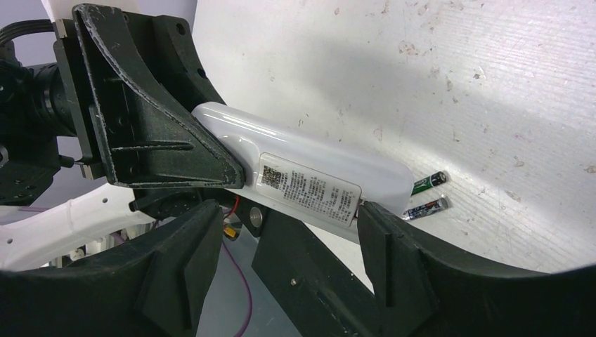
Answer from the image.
Quick check: does the green battery located at x=433, y=180 need to move right to match the stationary gripper's horizontal position? (yes/no) Answer: no
Tell me: which way should the gripper move sideways to avoid the barcode label located at x=311, y=191, left or right? Answer: left
Relative to the green battery located at x=433, y=180, is the barcode label located at x=311, y=191 closer to or farther from the camera? Answer: closer
